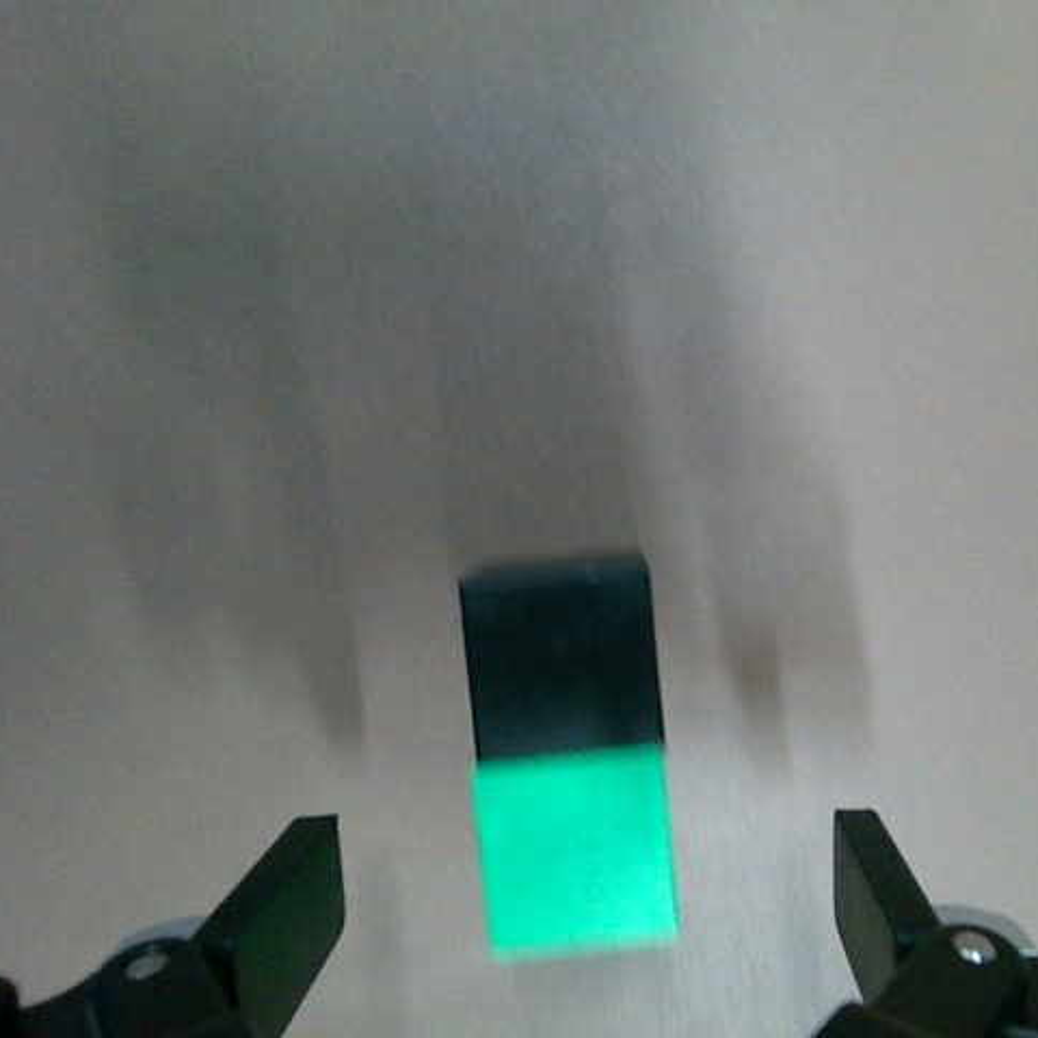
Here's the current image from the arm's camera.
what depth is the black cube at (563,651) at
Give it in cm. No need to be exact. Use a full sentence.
The camera is separated from the black cube at (563,651) by 14 centimetres.
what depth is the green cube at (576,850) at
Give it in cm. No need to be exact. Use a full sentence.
The camera is separated from the green cube at (576,850) by 14 centimetres.
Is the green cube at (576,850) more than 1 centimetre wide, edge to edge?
yes
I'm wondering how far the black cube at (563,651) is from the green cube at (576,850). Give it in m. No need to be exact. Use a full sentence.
The actual distance between the green cube at (576,850) and the black cube at (563,651) is close to 0.03 metres.
